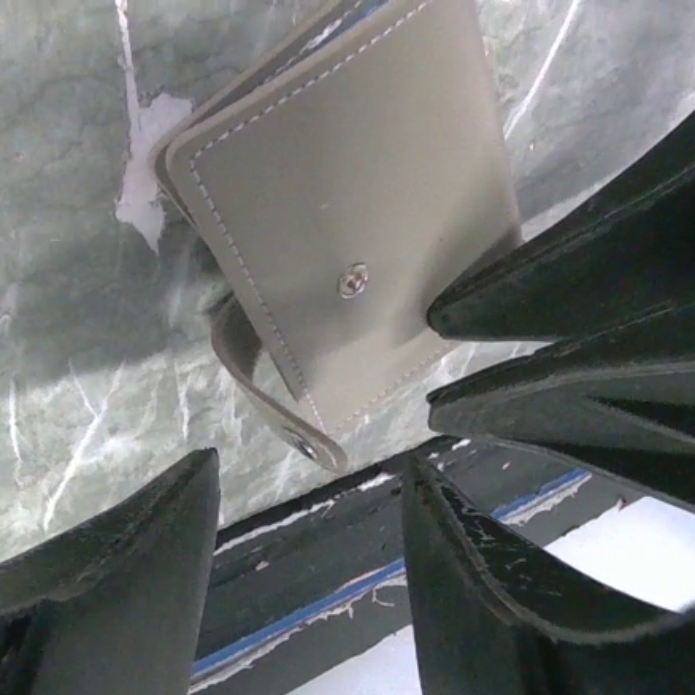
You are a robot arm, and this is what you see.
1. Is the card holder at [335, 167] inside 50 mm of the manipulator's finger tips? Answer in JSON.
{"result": false}
